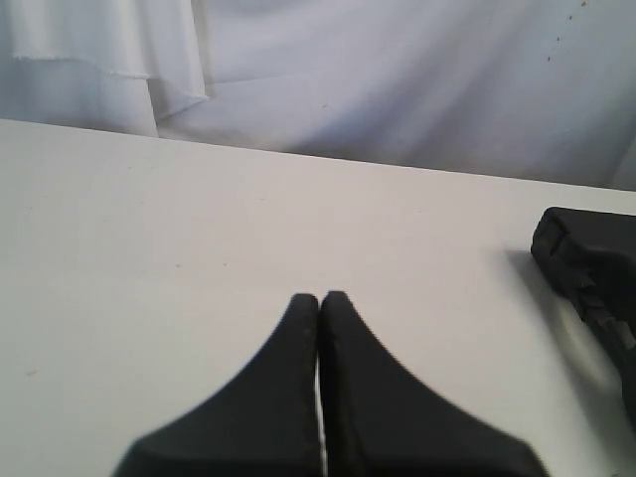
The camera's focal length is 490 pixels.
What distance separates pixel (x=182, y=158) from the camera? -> 0.667 m
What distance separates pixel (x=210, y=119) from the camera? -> 0.881 m
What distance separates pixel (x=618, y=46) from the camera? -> 0.784 m
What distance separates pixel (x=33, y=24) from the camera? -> 0.739 m
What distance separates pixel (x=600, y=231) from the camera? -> 0.459 m
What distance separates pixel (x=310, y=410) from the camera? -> 0.067 m
